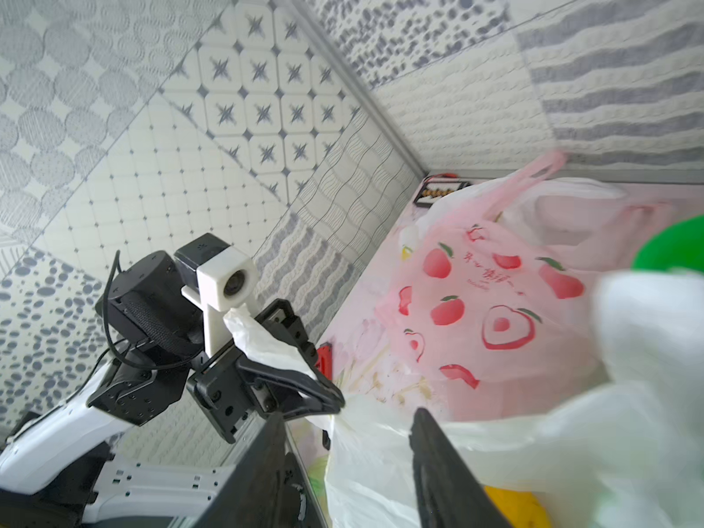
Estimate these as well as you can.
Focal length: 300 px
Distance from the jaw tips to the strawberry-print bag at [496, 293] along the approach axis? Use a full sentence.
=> In the gripper's forward direction, the gap from the tips to the strawberry-print bag at [496, 293] measures 28.8 cm.
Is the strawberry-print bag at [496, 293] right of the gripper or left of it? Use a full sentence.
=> The strawberry-print bag at [496, 293] lies to the gripper's right.
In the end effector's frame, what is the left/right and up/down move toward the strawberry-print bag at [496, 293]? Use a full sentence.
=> The alignment correction needed for the strawberry-print bag at [496, 293] in the end effector's frame is 21.0 cm to the right and 13.8 cm down.
